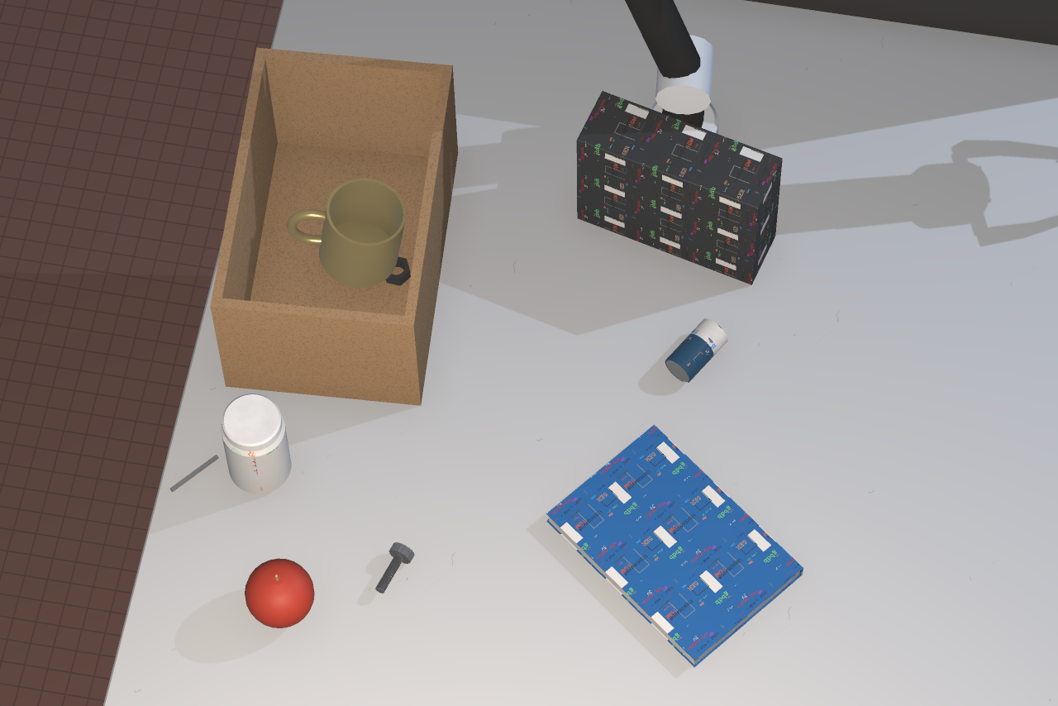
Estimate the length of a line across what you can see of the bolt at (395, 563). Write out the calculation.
True span ≈ 5.2 cm
Opposite edges: (379, 592), (405, 546)
Span in pixels = √((405 − 379)² + (592 − 546)²) = 53 px
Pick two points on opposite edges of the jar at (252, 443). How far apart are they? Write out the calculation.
True span ≈ 6.1 cm
Opposite edges: (224, 449), (286, 438)
Span in pixels = √((286 − 224)² + (449 − 438)²) = 63 px
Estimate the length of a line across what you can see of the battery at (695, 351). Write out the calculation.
True span ≈ 6.7 cm
Opposite edges: (674, 374), (719, 326)
Span in pixels = √((719 − 674)² + (374 − 326)²) = 66 px
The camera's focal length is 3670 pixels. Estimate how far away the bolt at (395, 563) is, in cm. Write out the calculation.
Depth = focal length × true span / span in pixels = 3670 × 5.2 / 53 = 360.1 cm
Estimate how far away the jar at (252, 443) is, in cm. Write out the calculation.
Depth = focal length × true span / span in pixels = 3670 × 6.1 / 63 = 355.3 cm
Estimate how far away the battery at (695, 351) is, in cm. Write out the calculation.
Depth = focal length × true span / span in pixels = 3670 × 6.7 / 66 = 372.6 cm
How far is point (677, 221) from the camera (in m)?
3.719
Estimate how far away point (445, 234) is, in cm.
378.9
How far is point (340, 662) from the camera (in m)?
3.577
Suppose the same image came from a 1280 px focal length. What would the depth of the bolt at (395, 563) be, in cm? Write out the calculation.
Depth = focal length × true span / span in pixels = 1280 × 5.2 / 53 = 125.6 cm
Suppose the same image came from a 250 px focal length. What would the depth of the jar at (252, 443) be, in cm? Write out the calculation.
Depth = focal length × true span / span in pixels = 250 × 6.1 / 63 = 24.2 cm
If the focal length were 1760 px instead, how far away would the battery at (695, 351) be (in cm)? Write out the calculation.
Depth = focal length × true span / span in pixels = 1760 × 6.7 / 66 = 178.7 cm
